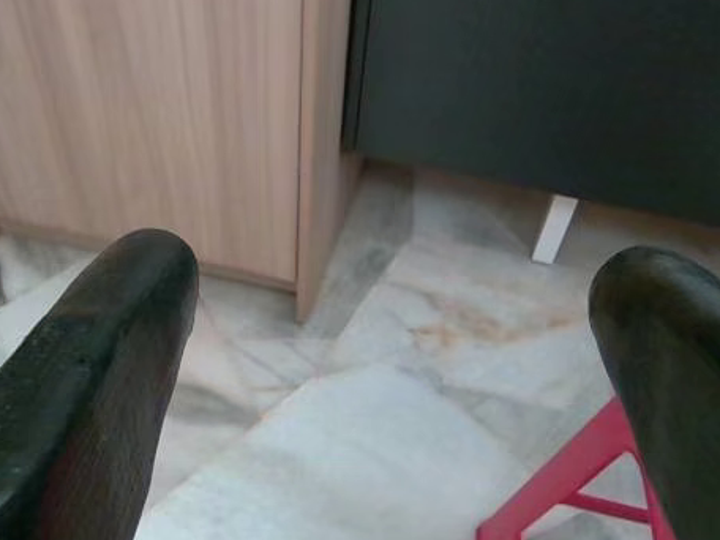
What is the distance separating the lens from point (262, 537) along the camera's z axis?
77.5 centimetres

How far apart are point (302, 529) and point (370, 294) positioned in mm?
410

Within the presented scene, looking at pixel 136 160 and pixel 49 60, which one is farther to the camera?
pixel 136 160

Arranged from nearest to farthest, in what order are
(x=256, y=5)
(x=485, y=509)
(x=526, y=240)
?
(x=256, y=5), (x=485, y=509), (x=526, y=240)

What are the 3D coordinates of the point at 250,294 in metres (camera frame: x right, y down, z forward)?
(-0.183, 0.040, 1.045)

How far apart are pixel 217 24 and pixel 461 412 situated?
2.010 feet

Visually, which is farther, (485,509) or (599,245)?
(599,245)

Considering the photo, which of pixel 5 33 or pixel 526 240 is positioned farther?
pixel 526 240

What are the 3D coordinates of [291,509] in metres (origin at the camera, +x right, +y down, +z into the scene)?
(-0.088, 0.300, 0.803)

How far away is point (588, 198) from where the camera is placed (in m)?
0.936

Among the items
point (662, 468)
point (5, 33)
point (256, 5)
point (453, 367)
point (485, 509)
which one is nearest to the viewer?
point (662, 468)

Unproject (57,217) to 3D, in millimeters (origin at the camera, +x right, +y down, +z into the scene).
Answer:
(-460, -80, 950)

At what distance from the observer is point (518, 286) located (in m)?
1.128

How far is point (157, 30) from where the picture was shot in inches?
27.25

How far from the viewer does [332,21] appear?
2.387ft

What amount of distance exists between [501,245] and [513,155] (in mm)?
320

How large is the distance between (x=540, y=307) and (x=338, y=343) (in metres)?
0.362

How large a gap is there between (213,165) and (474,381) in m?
0.496

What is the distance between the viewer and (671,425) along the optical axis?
3.32 inches

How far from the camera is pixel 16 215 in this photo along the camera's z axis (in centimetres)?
96.8

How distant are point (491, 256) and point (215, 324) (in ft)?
1.687

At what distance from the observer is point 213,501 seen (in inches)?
31.49

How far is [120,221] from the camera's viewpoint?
92.8 cm
